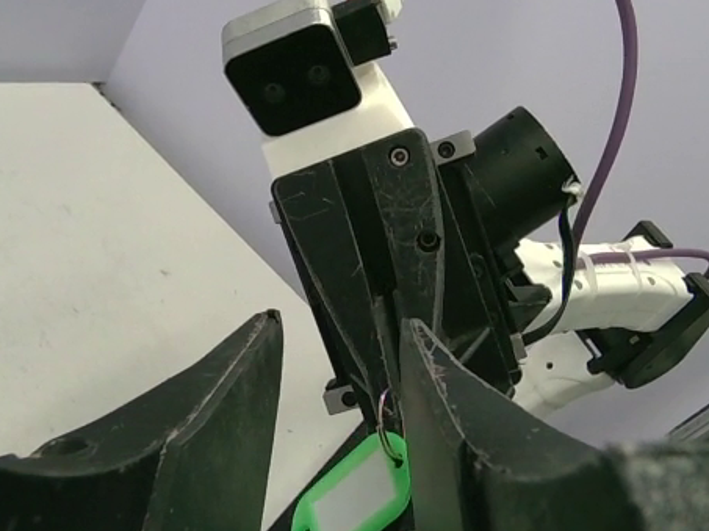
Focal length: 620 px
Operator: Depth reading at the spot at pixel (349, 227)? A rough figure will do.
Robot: The camera's distance to the spot at pixel (349, 227) comes out to 205 mm.
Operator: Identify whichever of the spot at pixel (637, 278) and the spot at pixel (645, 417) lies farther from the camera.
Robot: Between the spot at pixel (637, 278) and the spot at pixel (645, 417), the more distant from the lens is the spot at pixel (645, 417).
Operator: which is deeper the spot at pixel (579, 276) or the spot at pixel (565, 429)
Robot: Seen from the camera, of the spot at pixel (579, 276) and the spot at pixel (565, 429) the further one is the spot at pixel (565, 429).
